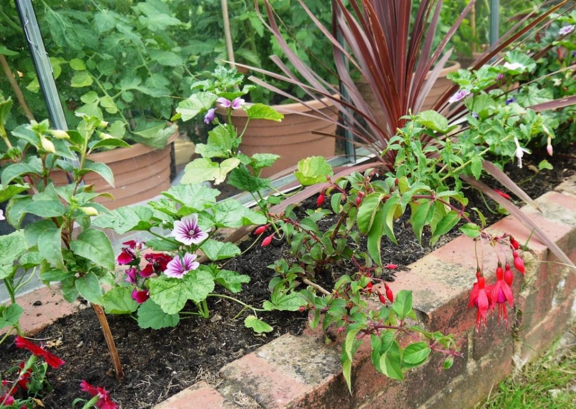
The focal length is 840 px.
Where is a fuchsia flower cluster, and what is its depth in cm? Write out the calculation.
Pixel: (497, 289)
Opposite edges: (476, 329), (518, 244)
Size in pixels = sqrt((518 - 476)^2 + (329 - 244)^2) = 95 px
Actual size ≈ 13.8 cm
Depth = focal length * actual size / size in pixels = 840 * 13.8 / 95 = 122.0 cm
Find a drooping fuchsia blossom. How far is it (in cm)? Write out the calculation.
Pixel: (480, 299)
Opposite edges: (479, 268), (479, 331)
Size in pixels = 331 - 268 = 63 px
Actual size ≈ 9.1 cm
Depth = focal length * actual size / size in pixels = 840 * 9.1 / 63 = 121.3 cm
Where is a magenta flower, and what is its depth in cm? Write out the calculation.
Pixel: (188, 230)
Opposite edges: (174, 222), (205, 238)
Size in pixels = sqrt((205 - 174)^2 + (238 - 222)^2) = 35 px
Actual size ≈ 5.4 cm
Depth = focal length * actual size / size in pixels = 840 * 5.4 / 35 = 129.6 cm
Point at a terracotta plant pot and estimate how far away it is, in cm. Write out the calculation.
Pixel: (131, 173)
Opposite edges: (54, 182), (171, 162)
Size in pixels = sqrt((171 - 54)^2 + (182 - 162)^2) = 119 px
Actual size ≈ 25.7 cm
Depth = focal length * actual size / size in pixels = 840 * 25.7 / 119 = 181.4 cm
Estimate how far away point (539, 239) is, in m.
1.604
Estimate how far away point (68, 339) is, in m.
1.405
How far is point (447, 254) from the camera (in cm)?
159.7
